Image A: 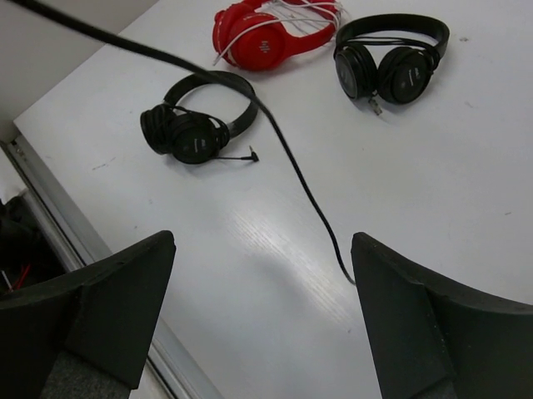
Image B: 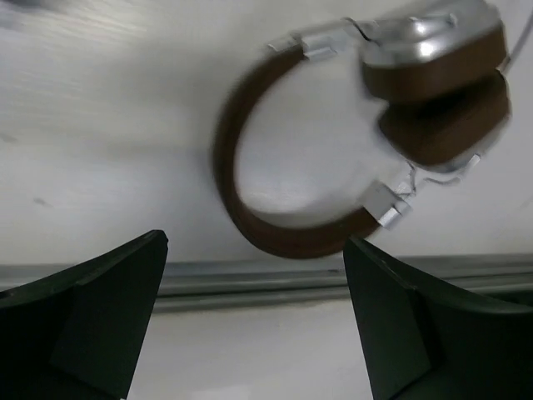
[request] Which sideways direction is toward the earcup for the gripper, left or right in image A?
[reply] right
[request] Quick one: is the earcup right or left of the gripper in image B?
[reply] right
